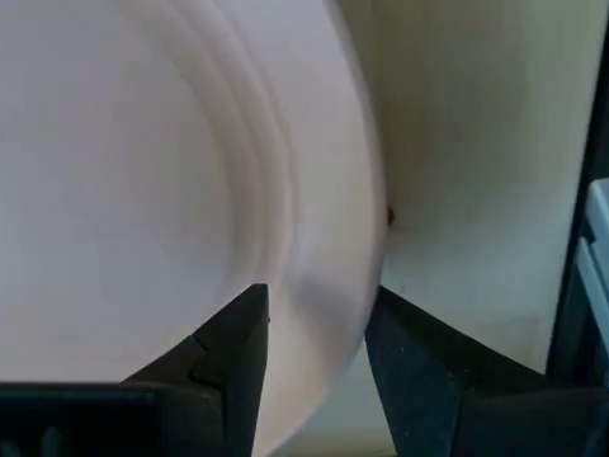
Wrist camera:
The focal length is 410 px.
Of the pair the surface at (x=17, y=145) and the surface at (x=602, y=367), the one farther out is the surface at (x=602, y=367).
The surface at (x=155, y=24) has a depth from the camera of 93 millimetres.
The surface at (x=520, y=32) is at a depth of 99 millimetres.
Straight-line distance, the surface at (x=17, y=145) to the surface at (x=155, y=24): 48 millimetres.
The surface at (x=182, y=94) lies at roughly 100 millimetres from the camera.
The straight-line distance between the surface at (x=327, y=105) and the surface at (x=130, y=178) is 56 millimetres.
